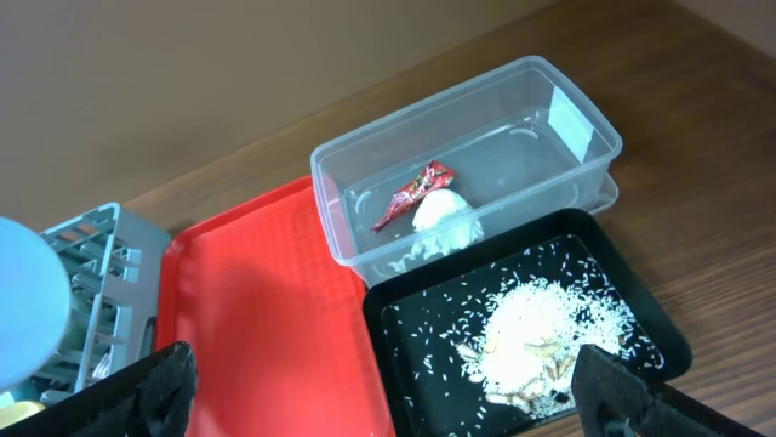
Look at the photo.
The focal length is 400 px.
TCP correction for the black tray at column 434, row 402 ... 5.0 cm right and 26.6 cm down
the white tissue depth from viewpoint ... 47.4 cm
the white tissue offset from gripper (L/R) ... 6.8 cm right
the black tray forward distance from tips along the tool axis ... 21.4 cm
